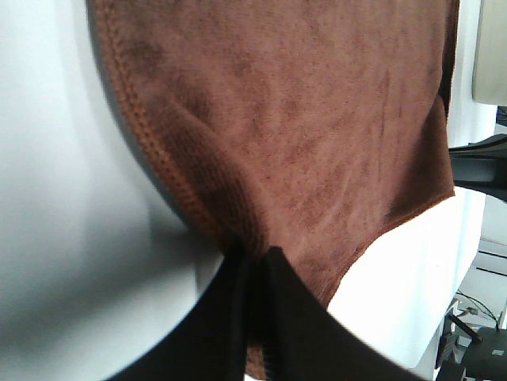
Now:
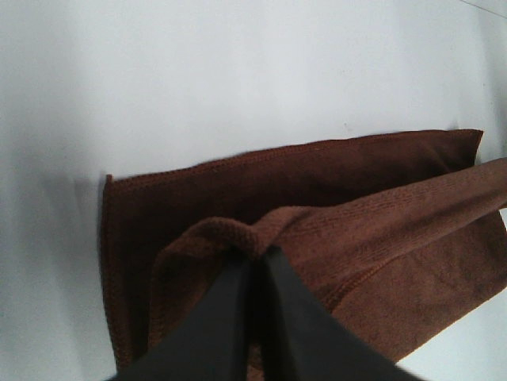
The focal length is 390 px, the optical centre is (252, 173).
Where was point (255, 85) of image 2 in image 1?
out of view
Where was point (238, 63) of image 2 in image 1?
out of view
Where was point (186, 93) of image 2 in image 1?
out of view
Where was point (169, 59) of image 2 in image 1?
out of view
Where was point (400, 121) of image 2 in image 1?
out of view
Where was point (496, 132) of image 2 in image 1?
out of view
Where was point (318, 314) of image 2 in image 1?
on the gripper
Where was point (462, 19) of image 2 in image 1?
out of view
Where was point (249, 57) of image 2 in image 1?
out of view
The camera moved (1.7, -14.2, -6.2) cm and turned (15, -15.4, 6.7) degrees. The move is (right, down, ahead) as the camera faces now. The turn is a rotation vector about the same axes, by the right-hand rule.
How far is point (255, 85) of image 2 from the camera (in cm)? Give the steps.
In image 1: out of view, so can't triangulate
Estimated depth: about 21.1 cm
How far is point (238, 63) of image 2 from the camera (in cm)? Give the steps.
In image 1: out of view, so can't triangulate
Estimated depth: about 20.6 cm
